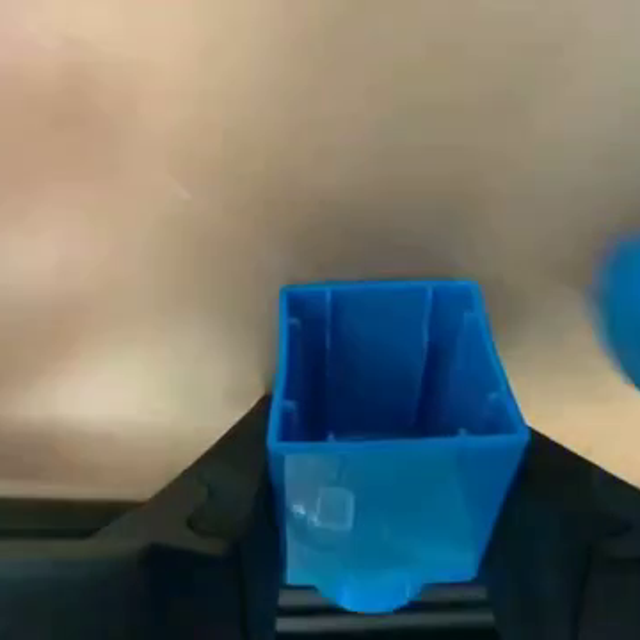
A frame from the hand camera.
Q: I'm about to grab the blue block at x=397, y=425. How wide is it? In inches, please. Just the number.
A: 1.3
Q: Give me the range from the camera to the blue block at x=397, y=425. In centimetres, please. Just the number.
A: 10.7
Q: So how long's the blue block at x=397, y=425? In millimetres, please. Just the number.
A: 53
